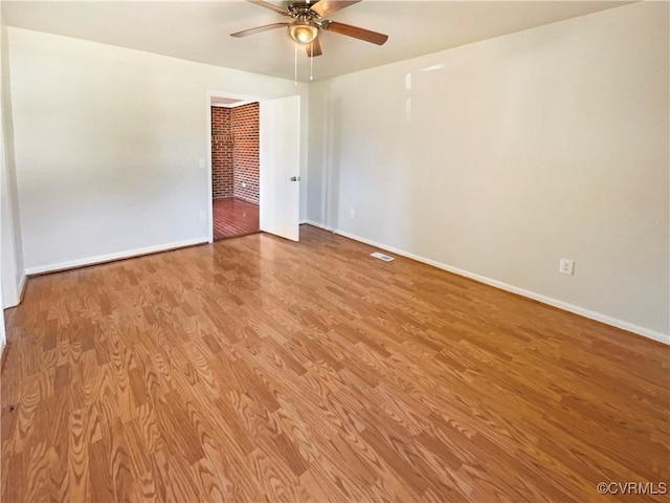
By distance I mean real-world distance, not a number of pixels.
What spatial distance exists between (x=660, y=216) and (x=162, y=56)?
4812 mm

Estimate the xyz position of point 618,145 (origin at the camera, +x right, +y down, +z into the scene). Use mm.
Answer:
(2087, -783, 2604)

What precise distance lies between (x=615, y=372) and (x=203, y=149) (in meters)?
4.59

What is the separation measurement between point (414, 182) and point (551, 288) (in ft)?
5.94

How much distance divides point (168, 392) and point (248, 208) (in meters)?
5.60

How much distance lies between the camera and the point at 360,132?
4.72 meters

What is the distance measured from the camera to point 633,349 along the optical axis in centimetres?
247

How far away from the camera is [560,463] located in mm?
1545

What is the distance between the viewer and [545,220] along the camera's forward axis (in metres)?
3.07

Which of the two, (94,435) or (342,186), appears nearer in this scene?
(94,435)

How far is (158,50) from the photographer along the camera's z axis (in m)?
3.72

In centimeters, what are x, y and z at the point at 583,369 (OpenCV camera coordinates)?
(158, 75, 224)

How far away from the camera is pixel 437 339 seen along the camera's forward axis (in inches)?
100

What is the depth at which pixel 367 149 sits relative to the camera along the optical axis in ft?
15.3

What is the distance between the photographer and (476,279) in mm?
3668

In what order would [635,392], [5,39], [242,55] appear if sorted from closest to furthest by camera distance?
[635,392]
[5,39]
[242,55]

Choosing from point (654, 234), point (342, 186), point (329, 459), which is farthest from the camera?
point (342, 186)

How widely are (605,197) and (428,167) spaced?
66.5 inches

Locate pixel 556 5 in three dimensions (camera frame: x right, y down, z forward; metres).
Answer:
(1.56, -1.73, 2.49)

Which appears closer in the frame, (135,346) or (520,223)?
(135,346)

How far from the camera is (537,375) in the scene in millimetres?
2158

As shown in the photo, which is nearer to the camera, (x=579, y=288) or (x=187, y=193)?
(x=579, y=288)

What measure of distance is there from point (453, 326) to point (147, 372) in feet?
6.98
